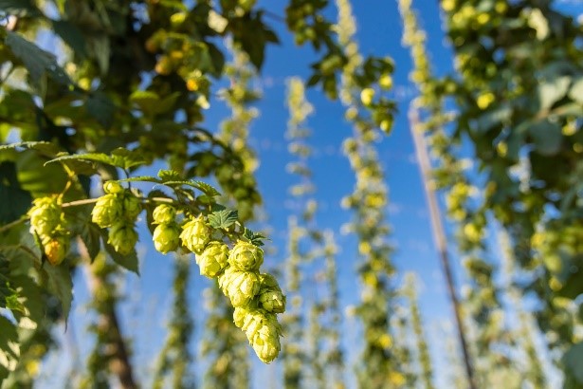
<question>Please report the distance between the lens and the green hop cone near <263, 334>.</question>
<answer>42.9cm</answer>
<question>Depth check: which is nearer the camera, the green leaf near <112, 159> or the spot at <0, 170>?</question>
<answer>the green leaf near <112, 159></answer>
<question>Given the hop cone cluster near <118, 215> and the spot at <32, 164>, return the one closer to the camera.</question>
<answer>the hop cone cluster near <118, 215></answer>
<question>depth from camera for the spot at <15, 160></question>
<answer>68.1cm</answer>
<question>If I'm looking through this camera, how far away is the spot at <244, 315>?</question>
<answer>45.1cm</answer>
